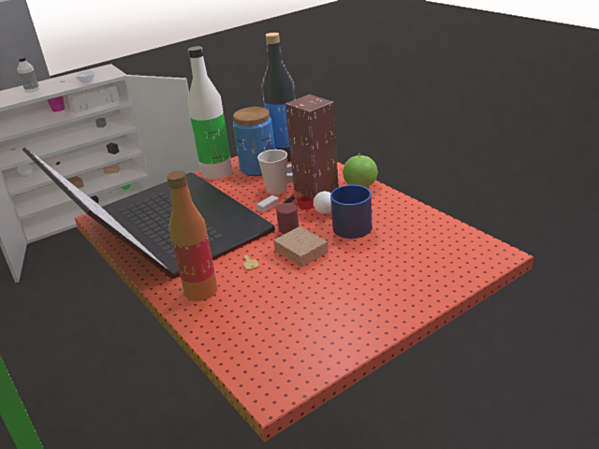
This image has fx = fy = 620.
Could you figure out which of the box at column 300, row 246 and the cup at column 274, row 170 is farther away?
Answer:
The more distant is the cup.
Could you figure out which of the surface at column 284, row 216 and the jar at column 252, row 137 is farther away?
Answer:
The more distant is the jar at column 252, row 137.
Could you figure out which of the surface at column 343, row 363 and the laptop at column 154, row 214 is farther away?
Answer:
The more distant is the laptop at column 154, row 214.
How far from the camera would you say the surface at column 181, row 243 is?
Answer:
That's 1.01 m.
How far from the camera would you say the surface at column 226, row 232 is?
Answer:
Approximately 1.23 m.
Compute the depth of the surface at column 197, row 120 in camera coordinates.
Answer:
Maybe 1.39 m.
depth of the surface at column 156, row 206
Answer:
That's 1.35 m.
Find the distance between the surface at column 270, row 190 and the camera.
Answer:
Close to 1.37 m.
